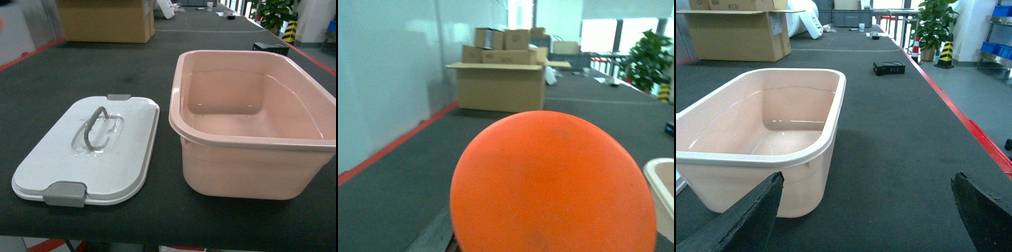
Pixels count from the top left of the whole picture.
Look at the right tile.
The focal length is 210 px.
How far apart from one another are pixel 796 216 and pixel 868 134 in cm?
29.3

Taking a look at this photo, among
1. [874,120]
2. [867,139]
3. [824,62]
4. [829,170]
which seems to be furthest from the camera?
[824,62]

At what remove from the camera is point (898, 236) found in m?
0.306

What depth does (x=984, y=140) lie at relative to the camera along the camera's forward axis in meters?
0.519

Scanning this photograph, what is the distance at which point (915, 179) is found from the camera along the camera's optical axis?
1.321 feet

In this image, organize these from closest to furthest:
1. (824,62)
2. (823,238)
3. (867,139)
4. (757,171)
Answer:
(757,171) → (823,238) → (867,139) → (824,62)

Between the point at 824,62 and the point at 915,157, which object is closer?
the point at 915,157

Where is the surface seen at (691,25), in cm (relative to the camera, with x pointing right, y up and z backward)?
(-82.5, 55.7, -110.8)

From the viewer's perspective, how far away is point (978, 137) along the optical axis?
533 millimetres

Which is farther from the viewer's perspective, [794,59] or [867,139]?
[794,59]

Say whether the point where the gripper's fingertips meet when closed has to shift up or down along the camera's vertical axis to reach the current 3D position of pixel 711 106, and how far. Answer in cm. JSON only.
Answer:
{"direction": "up", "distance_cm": 6.5}

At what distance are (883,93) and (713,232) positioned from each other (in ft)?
2.519

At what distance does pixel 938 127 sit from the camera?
579mm

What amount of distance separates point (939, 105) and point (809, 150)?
59.9cm

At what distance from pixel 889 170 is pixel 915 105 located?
1.156 ft

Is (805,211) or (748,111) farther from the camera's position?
(748,111)

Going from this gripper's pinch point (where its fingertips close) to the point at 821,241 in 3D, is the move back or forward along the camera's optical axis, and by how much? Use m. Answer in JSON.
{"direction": "forward", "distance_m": 0.199}

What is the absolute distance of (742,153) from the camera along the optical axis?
0.438 metres

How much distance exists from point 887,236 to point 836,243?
0.076 metres

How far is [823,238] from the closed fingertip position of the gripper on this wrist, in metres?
0.247

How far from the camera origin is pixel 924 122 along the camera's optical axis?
1.971 feet

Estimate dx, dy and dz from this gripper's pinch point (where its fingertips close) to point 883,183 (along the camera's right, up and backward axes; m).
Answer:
(0.060, -0.077, -0.293)

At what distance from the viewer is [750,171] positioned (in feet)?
0.788

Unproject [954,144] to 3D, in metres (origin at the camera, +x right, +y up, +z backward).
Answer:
(0.258, -0.033, -0.507)

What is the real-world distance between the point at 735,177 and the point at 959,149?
0.460 m

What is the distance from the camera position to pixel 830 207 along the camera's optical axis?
1.142ft

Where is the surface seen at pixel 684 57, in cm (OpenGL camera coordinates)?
(-95.7, 43.0, -123.0)
